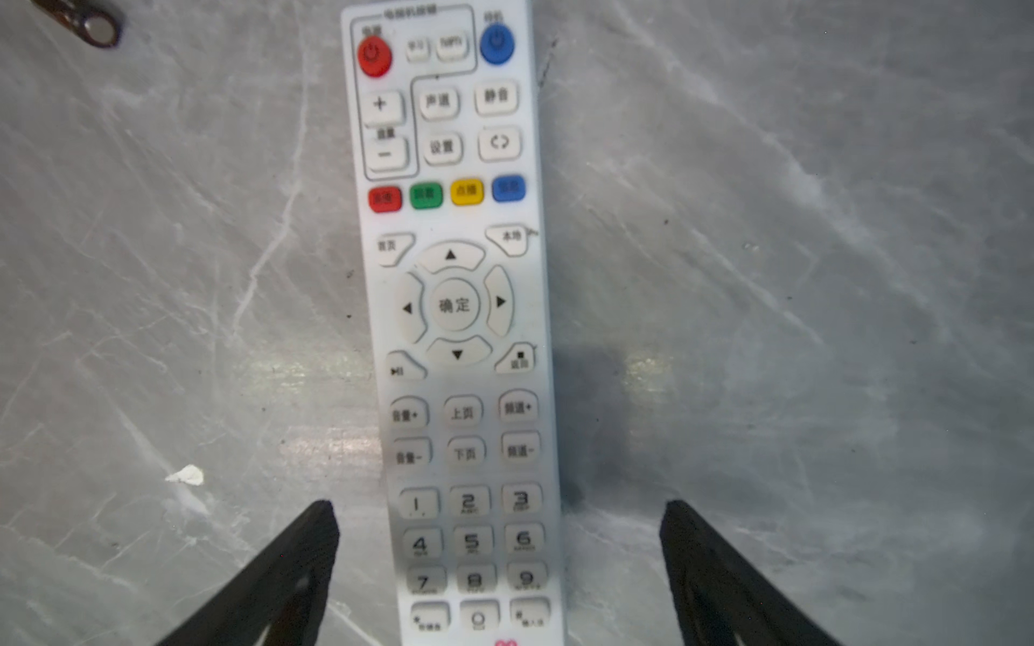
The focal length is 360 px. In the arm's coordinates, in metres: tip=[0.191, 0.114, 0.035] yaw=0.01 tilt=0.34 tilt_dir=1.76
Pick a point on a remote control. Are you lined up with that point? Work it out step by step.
Remote control: at (439, 63)
Going straight down, the gripper lands at: (501, 508)
Offset right in the picture: about -0.016 m
Offset up in the picture: about 0.109 m
Picture right, in the arm's axes = (cos(yaw), sin(yaw)) = (cos(0.01), sin(0.01)) = (1.000, 0.010)
Picture up, in the arm's axes = (-sin(yaw), cos(yaw)) = (-0.010, 1.000)
Move = offset right * picture right + offset up * picture up = -0.016 * (1.000, 0.010) + 0.109 * (-0.010, 1.000) = (-0.017, 0.109) m
Target = tip + move = (0.191, 0.114) + (-0.017, 0.109) = (0.174, 0.223) m
Distance to move = sqrt((-0.017)^2 + 0.109^2) = 0.110 m
Lined up (within 0.02 m)? 0.110 >= 0.02, so no
